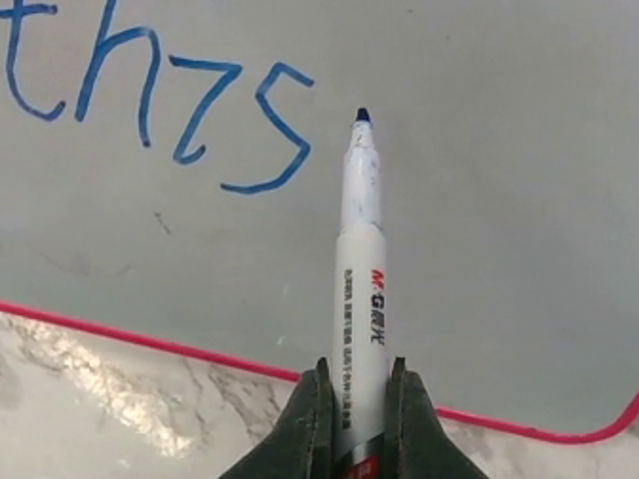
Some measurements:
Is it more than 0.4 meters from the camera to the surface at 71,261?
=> No.
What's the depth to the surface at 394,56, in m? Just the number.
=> 0.213
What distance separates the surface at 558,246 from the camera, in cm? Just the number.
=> 24.0
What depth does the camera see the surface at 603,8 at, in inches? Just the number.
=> 7.8
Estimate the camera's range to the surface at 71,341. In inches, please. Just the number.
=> 13.0
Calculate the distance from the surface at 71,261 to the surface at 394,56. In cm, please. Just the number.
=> 13.7
